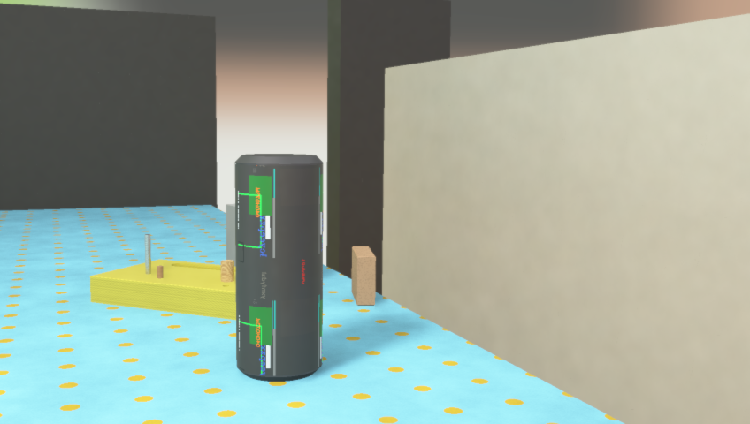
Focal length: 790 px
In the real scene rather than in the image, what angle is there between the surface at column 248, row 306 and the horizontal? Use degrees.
90
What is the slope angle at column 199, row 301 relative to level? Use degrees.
90
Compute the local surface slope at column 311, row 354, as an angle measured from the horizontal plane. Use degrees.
90
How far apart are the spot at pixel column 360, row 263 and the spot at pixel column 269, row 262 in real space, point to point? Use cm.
21
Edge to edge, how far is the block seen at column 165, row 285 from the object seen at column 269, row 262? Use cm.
10
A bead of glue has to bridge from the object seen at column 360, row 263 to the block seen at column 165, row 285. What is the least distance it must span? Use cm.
4
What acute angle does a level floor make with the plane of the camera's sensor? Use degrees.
84
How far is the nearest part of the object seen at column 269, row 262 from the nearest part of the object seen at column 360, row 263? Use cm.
16
